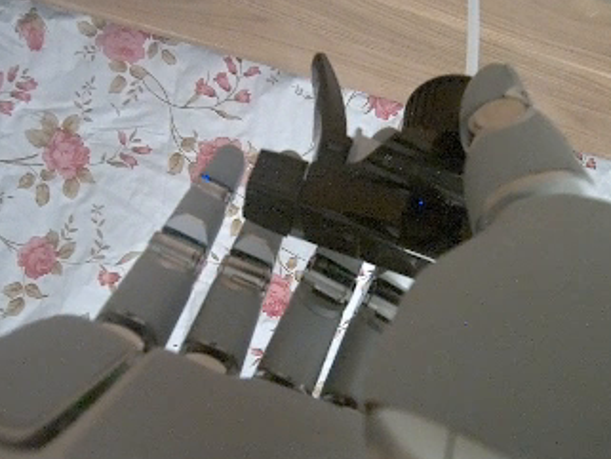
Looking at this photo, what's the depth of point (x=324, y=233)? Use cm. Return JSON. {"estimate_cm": 13.5}
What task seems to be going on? A robotic hand seems to be grasping or picking up a black object over a flowered cloth.
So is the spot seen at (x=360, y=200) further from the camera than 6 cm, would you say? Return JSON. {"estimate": true}
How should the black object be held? Gently but securely, around its body.
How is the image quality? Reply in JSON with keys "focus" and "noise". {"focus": "slightly soft", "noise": "some visible specks"}
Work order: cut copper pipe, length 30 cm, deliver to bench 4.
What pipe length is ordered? The ordered pipe length is 30 cm.
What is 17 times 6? It's 102.
